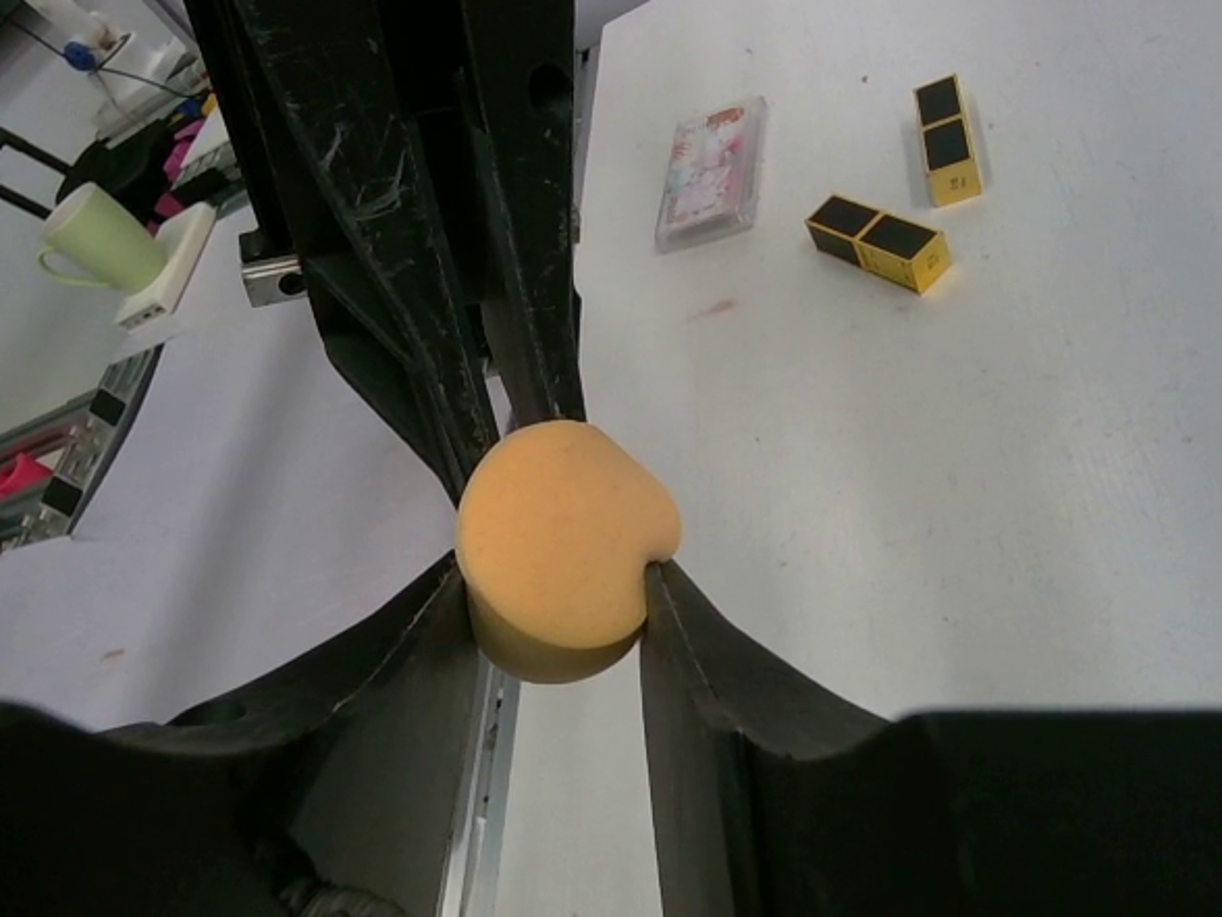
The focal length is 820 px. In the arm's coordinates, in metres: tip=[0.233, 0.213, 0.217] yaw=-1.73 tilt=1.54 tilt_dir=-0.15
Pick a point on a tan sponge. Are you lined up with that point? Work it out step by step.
Tan sponge: at (562, 541)
Where the gripper would land if lowered vertically: (838, 830)
Error right in the picture ≈ 0.013 m, ignoring height (the point only appears left of the landing spot because of the viewpoint)
Error up in the picture ≈ -0.009 m, ignoring height (the point only appears above the landing spot because of the viewpoint)
Picture right, in the arm's axes = (cos(yaw), sin(yaw)) = (cos(-1.73), sin(-1.73)) = (-0.159, -0.987)
Picture up, in the arm's axes = (-sin(yaw), cos(yaw)) = (0.987, -0.159)
Move = error right · picture right + error up · picture up = 0.013 · (-0.159, -0.987) + (-0.009) · (0.987, -0.159) = (-0.011, -0.011) m
Target = tip + move = (0.233, 0.213) + (-0.011, -0.011) = (0.222, 0.202) m
Distance to move = √((-0.011)² + (-0.011)²) = 0.016 m
Lined up (within 0.02 m)? 0.016 < 0.02, so yes
